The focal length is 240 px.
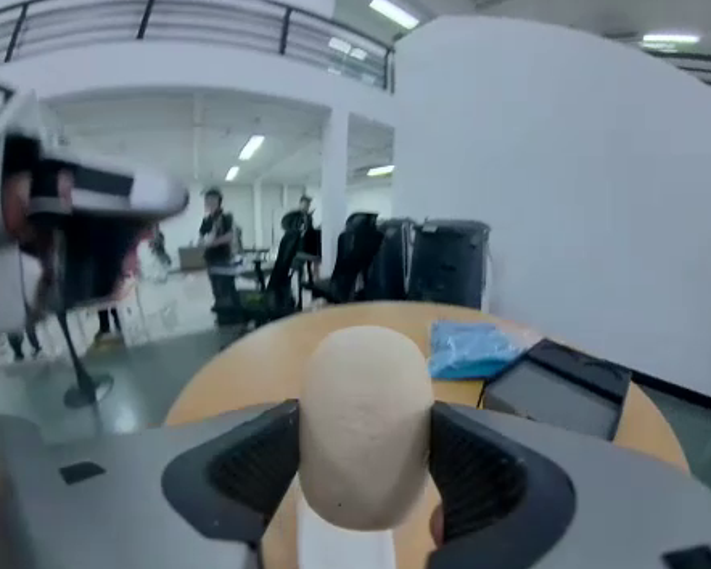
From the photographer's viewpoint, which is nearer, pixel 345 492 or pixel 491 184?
pixel 345 492

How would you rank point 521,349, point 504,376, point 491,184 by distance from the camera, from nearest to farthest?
1. point 504,376
2. point 521,349
3. point 491,184

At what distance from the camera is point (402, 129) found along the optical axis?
8.418ft

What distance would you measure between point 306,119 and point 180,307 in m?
3.080

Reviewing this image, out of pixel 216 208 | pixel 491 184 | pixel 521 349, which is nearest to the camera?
pixel 521 349

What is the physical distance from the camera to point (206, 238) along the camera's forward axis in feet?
8.647

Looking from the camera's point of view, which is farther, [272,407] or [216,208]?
[216,208]

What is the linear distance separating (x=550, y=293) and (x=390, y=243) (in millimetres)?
1473

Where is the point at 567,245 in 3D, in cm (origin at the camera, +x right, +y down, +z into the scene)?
(158.1, -29.4, 143.6)

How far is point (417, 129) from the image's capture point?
2.390 m

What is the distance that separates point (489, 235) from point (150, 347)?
3.631 metres

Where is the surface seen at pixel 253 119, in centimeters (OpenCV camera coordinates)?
(-126.6, -198.3, 251.5)

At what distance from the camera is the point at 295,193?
517.9 centimetres

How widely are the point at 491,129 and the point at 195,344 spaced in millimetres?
3609

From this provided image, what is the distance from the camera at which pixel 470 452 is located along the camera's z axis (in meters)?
0.071

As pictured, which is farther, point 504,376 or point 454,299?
point 454,299

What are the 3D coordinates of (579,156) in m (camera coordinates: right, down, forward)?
(1.604, -0.929, 1.216)

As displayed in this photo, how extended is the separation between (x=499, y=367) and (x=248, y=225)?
5.587 meters

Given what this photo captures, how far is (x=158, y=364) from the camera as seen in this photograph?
197.3 centimetres

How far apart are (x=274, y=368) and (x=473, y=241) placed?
167.2 cm

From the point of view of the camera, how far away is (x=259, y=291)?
75.03 inches

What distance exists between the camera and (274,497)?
8.4cm

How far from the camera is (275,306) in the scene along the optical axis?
1.683 meters
